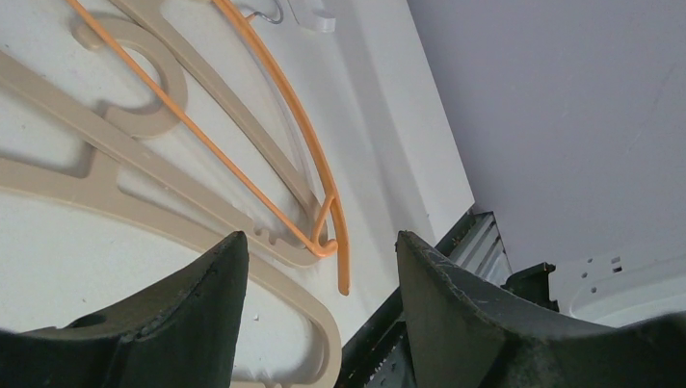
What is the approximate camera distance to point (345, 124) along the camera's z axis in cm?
44.9

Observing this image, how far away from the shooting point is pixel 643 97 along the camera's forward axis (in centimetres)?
60.9

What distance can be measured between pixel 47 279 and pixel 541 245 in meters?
0.74

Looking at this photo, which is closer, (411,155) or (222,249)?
(222,249)

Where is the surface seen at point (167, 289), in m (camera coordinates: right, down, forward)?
(-0.040, 0.022, 0.092)

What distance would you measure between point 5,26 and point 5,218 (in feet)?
0.34

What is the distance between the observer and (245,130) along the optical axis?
32.8 centimetres

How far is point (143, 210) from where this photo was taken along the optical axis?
0.24m

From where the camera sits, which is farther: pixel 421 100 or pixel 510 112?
pixel 510 112

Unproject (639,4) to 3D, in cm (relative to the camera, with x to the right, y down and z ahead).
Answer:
(40.8, -26.2, 58.1)

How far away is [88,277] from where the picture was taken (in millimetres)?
215

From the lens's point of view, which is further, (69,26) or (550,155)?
(550,155)

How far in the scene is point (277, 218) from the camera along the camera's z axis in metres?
0.34

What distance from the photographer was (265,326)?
303mm

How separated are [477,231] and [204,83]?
0.53 metres

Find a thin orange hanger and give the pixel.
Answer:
(325,240)

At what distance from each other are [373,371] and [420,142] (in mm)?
327

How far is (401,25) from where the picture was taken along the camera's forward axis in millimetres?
640
